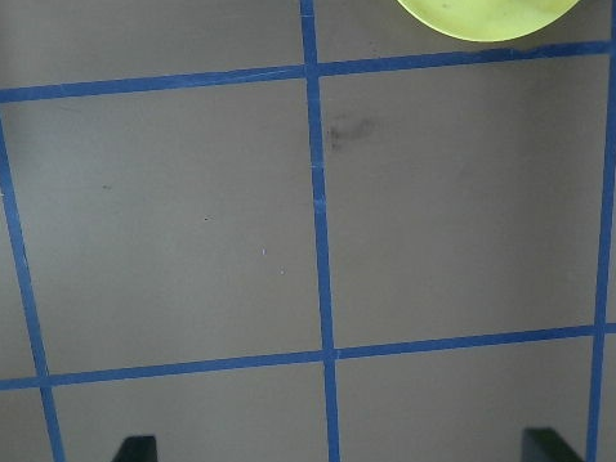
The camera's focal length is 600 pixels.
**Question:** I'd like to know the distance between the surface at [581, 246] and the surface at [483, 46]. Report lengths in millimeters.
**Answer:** 188 millimeters

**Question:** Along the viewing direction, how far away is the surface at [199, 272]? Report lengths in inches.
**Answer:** 19.2 inches

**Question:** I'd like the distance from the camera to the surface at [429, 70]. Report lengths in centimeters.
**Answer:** 45.7 centimeters

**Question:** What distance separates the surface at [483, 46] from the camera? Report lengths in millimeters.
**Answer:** 455 millimeters

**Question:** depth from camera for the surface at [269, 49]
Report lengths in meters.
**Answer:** 0.444 meters

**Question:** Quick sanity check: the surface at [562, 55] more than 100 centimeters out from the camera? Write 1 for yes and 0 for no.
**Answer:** 0

